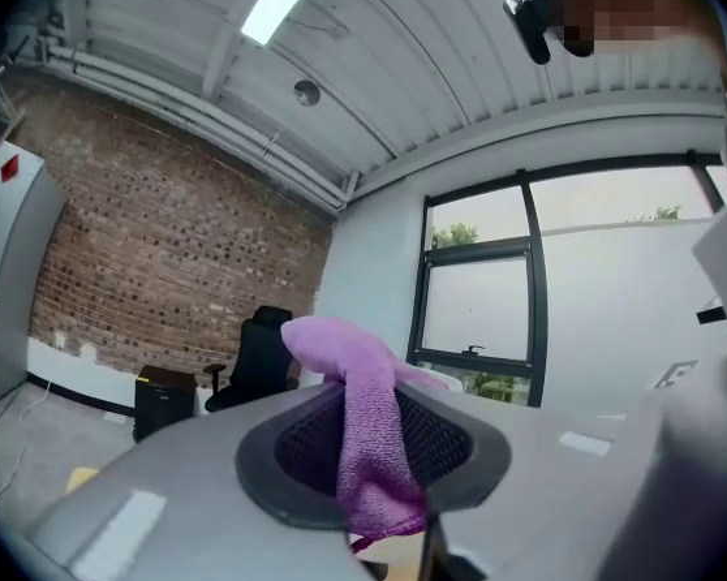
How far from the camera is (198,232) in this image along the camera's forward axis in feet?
4.55

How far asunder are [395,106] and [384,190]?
0.87m

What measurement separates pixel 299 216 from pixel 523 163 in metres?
2.27

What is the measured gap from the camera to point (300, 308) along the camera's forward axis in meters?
2.12

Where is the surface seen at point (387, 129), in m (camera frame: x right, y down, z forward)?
(0.218, -1.483, 1.490)

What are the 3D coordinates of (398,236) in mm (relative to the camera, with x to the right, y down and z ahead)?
(302, -475, 1669)

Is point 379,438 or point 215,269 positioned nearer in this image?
point 379,438

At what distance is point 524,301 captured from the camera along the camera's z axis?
109.9 cm

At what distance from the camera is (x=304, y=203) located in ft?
7.09

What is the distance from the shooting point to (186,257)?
132.6cm

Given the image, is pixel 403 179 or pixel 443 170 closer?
pixel 443 170

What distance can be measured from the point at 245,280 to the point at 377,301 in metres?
1.24

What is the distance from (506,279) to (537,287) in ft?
0.78

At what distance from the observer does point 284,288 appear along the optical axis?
6.530 feet

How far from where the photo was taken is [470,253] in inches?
55.56

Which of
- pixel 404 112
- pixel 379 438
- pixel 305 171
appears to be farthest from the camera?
pixel 305 171

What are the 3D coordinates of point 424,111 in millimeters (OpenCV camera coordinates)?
(501, -1492, 1243)

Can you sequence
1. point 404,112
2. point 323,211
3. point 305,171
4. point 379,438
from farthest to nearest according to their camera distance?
point 323,211 > point 305,171 > point 404,112 > point 379,438

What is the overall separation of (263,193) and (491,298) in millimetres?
2308

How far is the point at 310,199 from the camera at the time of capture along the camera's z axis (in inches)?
86.32

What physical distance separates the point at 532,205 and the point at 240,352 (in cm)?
257.1

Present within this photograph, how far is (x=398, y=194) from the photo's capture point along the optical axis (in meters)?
1.84

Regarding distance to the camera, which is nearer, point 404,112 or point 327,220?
point 404,112
